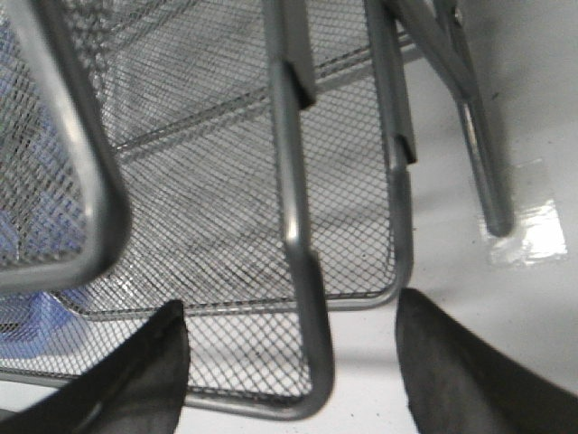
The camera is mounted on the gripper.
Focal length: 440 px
Operator: The spot at pixel (418, 319) closer than the spot at pixel (492, 336)?
Robot: yes
Operator: How far is the spot at pixel (558, 113) from the spot at pixel (418, 319) (cm)?
Robot: 13 centimetres
Operator: quick check: the spot at pixel (558, 113) or the spot at pixel (342, 357) closer to cam?
Robot: the spot at pixel (558, 113)
Operator: Need depth of the spot at pixel (380, 39) from the camera. Answer in cm.
Robot: 15 centimetres
Operator: Which has more distance from the camera: the spot at pixel (214, 324) or the spot at pixel (563, 162)?
Robot: the spot at pixel (214, 324)
Operator: Estimate the real-world distance between the spot at pixel (214, 324) and the spot at pixel (380, 39). Answer in cm.
Robot: 21 centimetres
Operator: how far the spot at pixel (342, 357) from the spot at pixel (492, 336)
Answer in cm.
Robot: 7 centimetres
